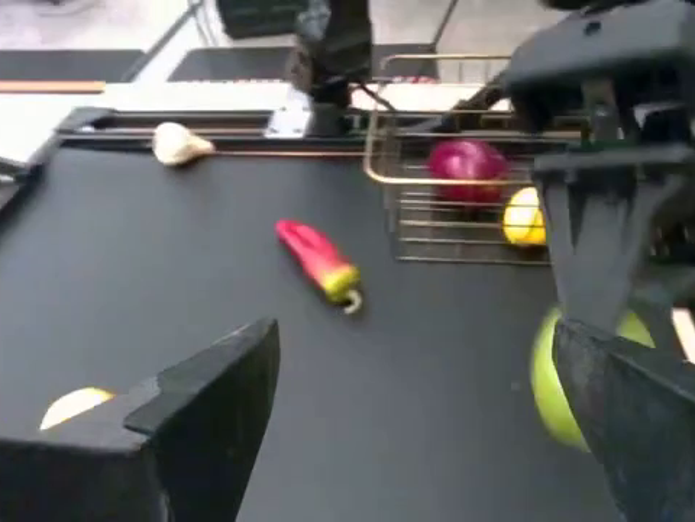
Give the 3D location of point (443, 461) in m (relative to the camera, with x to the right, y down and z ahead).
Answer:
(0.070, 0.145, 0.333)

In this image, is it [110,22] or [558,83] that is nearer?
[558,83]

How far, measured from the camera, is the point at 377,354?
398mm

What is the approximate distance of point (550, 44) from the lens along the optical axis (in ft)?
0.529

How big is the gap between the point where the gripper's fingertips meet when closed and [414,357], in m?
0.293

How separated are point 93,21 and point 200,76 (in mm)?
1322

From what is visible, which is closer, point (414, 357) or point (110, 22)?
point (414, 357)

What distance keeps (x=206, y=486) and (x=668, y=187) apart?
0.573ft

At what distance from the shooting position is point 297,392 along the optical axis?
15.04 inches

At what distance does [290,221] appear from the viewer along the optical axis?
0.486 meters

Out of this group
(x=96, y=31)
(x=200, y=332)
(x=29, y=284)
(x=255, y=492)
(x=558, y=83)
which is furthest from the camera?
(x=96, y=31)

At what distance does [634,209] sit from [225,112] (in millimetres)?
588

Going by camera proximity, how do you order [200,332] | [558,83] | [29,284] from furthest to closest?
[29,284] → [200,332] → [558,83]

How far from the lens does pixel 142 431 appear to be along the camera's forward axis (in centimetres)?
6.1

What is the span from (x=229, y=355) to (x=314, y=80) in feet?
1.677

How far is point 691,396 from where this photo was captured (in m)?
0.064

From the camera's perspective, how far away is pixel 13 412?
39.4cm

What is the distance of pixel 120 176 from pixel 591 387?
0.623 meters

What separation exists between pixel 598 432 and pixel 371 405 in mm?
293

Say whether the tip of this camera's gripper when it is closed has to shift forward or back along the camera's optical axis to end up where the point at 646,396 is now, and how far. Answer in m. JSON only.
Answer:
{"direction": "back", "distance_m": 0.035}

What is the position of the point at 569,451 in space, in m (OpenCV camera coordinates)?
(0.162, 0.139, 0.329)

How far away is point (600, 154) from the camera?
17.1cm

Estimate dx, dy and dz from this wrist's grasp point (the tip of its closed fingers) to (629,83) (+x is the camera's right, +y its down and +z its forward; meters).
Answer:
(0.077, -0.079, 0.041)

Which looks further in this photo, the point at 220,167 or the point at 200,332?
the point at 220,167

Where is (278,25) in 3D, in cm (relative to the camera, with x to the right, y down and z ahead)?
(-42.3, -145.6, 293.7)

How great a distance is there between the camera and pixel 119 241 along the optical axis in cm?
52.1

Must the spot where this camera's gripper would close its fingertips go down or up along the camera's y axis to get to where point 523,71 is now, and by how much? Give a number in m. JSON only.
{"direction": "up", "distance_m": 0.087}
